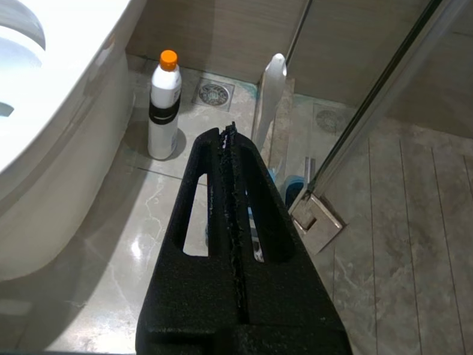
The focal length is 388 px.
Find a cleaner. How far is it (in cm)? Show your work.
Position in the image: (164, 105)
Edges: (148, 104), (180, 106)
Apparent span = sqrt((180 - 148)^2 + (106 - 104)^2) = 32 px
Actual span: about 6.3 cm
Depth = focal length * actual span / apparent span = 388 * 6.3 / 32 = 76.4 cm
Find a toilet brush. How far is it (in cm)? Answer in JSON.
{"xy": [270, 94], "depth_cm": 49.4}
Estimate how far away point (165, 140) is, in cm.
86.4
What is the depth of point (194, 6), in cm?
94.6
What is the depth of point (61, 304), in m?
0.703
